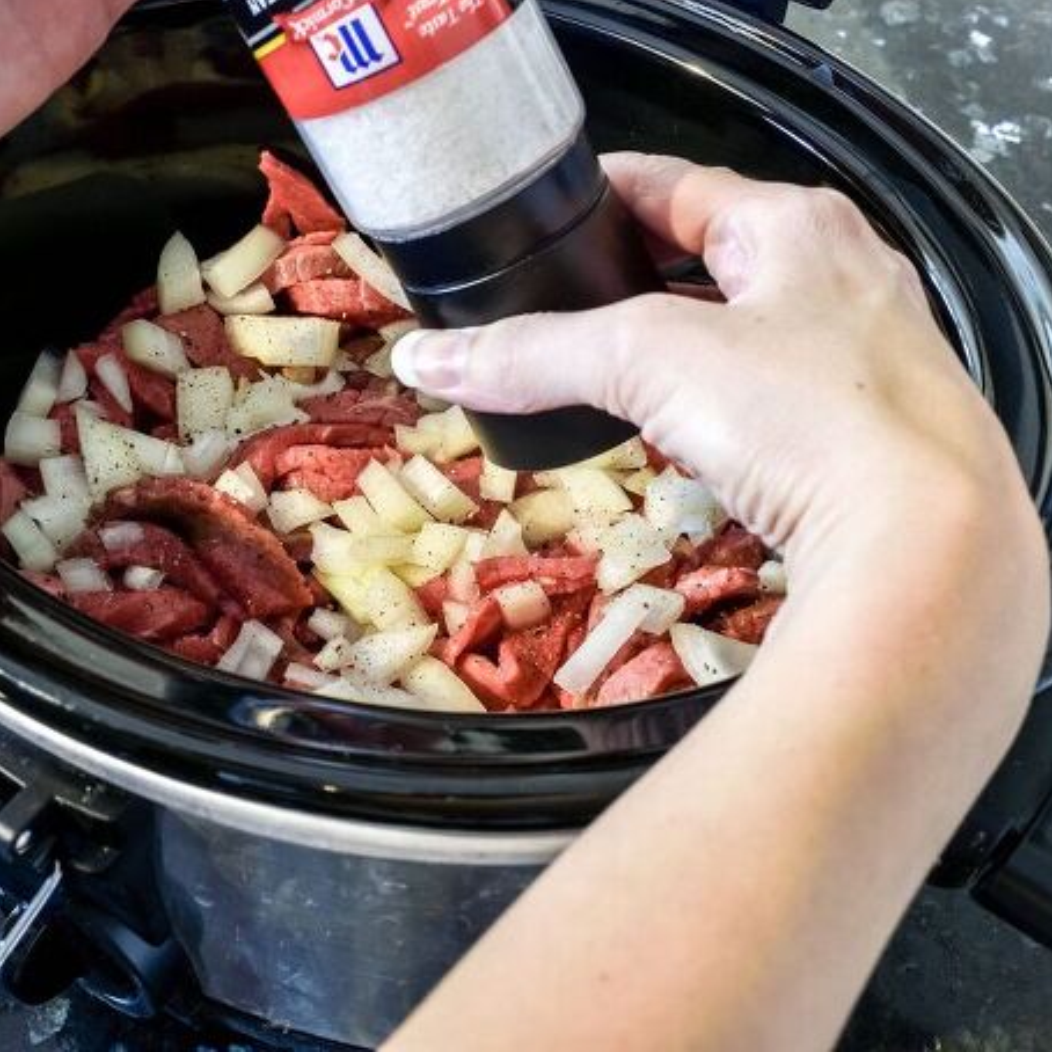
Query: The diced white onion piece seen at (286, 339): how wide? Tell me briefly.
Result: About 1.4 centimeters across.
Query: How long is the diced white onion piece seen at (286, 339) physically? Tell me briefly.
Result: Around 3.1 centimeters long.
Query: Estimate the camera's range to the sliced raw meat seen at (221, 541). Answer in a sentence.
Result: The depth is 57.9 centimeters.
Query: What distance is the diced white onion piece seen at (286, 339) from the camera at? Answer in a sentence.
Result: The camera is 63.8 centimeters from the diced white onion piece seen at (286, 339).
